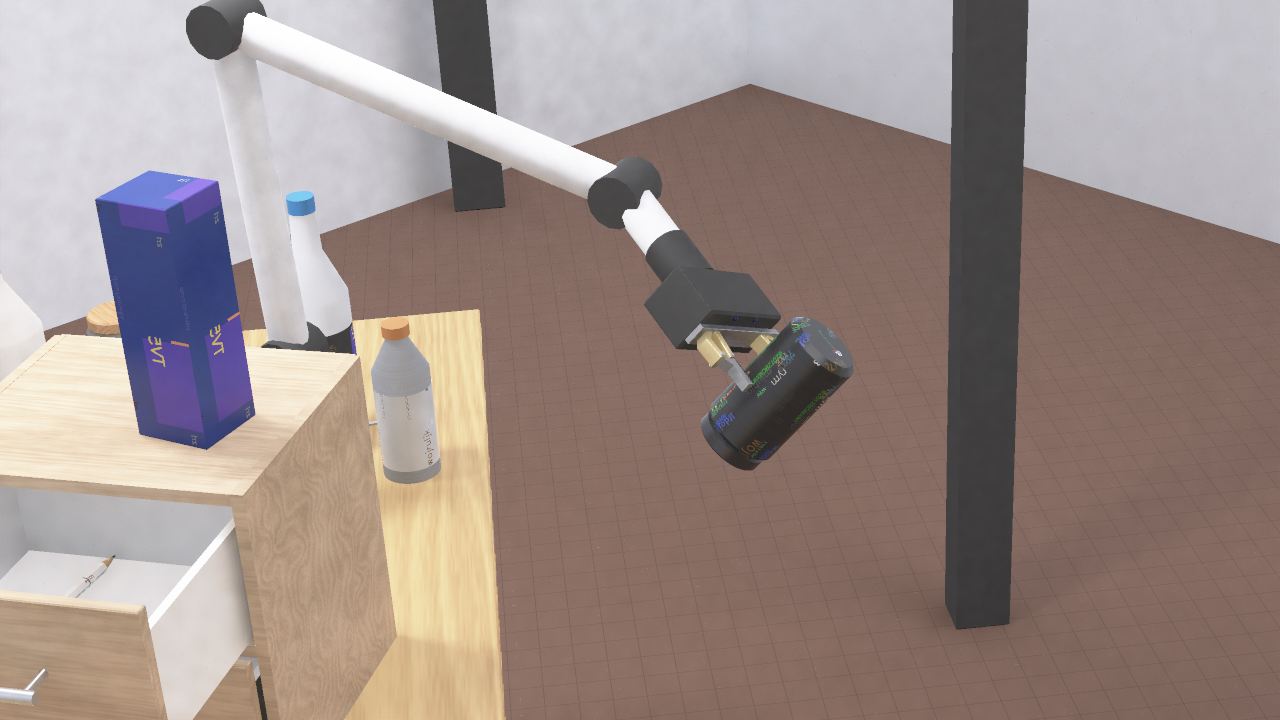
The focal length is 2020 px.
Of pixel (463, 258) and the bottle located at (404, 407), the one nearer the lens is the bottle located at (404, 407).
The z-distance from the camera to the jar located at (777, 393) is 1.80 meters.
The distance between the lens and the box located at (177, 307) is 1.60 meters.
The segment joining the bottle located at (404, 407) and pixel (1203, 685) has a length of 1.65 meters.
